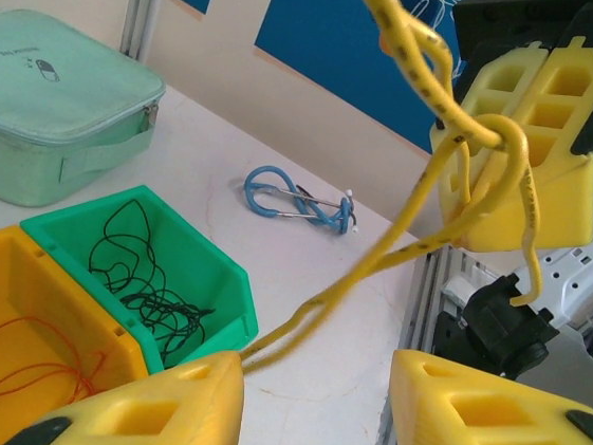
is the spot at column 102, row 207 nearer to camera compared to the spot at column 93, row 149 Yes.
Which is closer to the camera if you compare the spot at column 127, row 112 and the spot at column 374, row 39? The spot at column 127, row 112 is nearer the lens.
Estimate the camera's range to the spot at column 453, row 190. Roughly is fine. 12 cm.
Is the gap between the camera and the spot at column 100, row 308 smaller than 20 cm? No.
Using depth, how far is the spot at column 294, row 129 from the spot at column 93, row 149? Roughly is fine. Somewhere around 42 cm.
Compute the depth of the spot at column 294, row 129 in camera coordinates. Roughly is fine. Somewhere near 80 cm.
